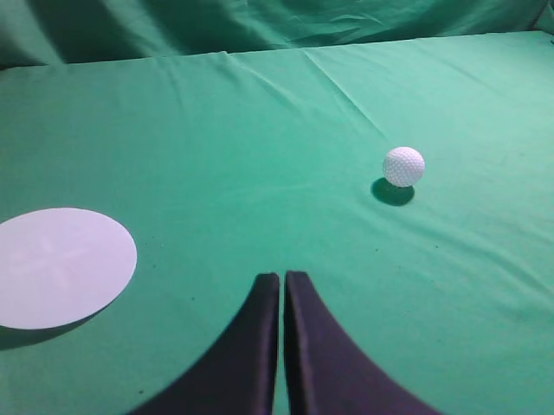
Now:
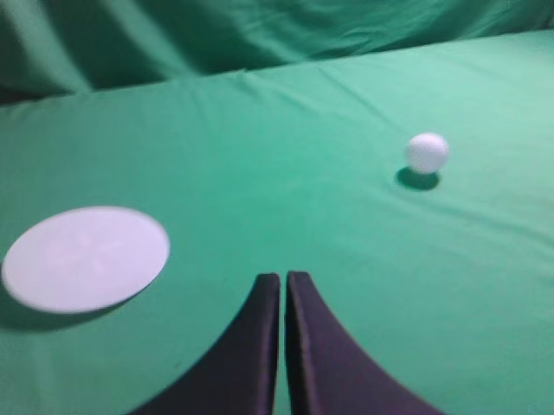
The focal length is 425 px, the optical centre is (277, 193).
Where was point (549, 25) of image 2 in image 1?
[534, 27]
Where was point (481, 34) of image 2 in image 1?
[467, 31]
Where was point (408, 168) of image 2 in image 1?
[384, 180]
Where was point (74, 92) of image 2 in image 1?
[45, 63]
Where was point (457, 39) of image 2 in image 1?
[443, 35]
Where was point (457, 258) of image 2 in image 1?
[424, 284]
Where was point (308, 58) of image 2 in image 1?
[293, 43]
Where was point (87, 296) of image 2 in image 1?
[51, 311]
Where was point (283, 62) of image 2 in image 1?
[267, 46]
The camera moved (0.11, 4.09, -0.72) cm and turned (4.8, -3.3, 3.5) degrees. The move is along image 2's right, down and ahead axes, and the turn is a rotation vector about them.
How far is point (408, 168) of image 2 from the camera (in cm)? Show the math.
Match in image 1: (384, 180)
Lens distortion: small
With the camera's turn undone = (384, 180) rotated by (-4.8, 3.3, -3.5) degrees = (411, 208)
Parallax in y = 208 - 168 = 40 px
Pixels from centre = 208 - 193 = 15 px
Depth = (focal length * move down - pixels from centre * move ahead) / parallax = (425 * 4.09 - 15 * (-0.72)) / 40 = (1738.25 - (-10.8)) / 40 = 1749.05 / 40 = 43.7 cm
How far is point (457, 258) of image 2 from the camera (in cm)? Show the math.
Match in image 1: (424, 284)
Lens distortion: small
With the camera's turn undone = (424, 284) rotated by (-4.8, 3.3, -3.5) degrees = (462, 314)
Parallax in y = 314 - 258 = 56 px
Pixels from centre = 314 - 193 = 121 px
Depth = (focal length * move down - pixels from centre * move ahead) / parallax = (425 * 4.09 - 121 * (-0.72)) / 56 = (1738.25 - (-87.12)) / 56 = 1825.37 / 56 = 32.6 cm
